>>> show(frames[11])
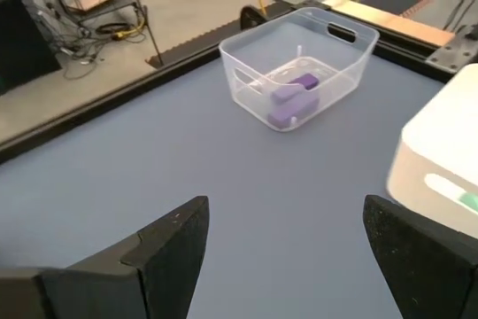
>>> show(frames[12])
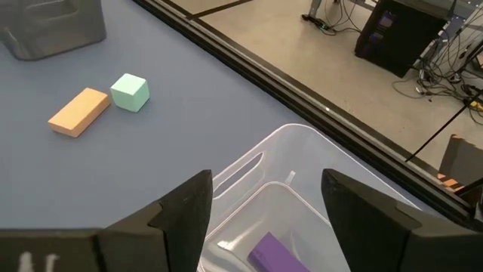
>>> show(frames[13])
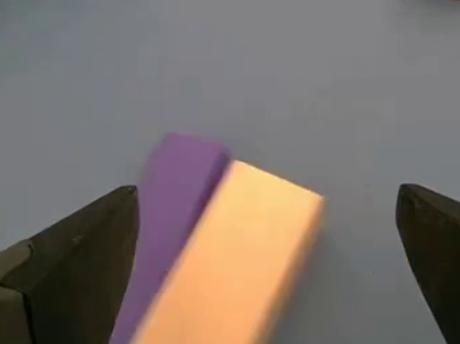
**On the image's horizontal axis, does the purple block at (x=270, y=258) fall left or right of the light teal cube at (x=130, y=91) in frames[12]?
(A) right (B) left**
(A) right

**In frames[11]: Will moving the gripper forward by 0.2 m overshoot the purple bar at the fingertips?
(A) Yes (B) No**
(B) No

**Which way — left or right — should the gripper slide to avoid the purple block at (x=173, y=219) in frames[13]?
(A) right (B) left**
(A) right

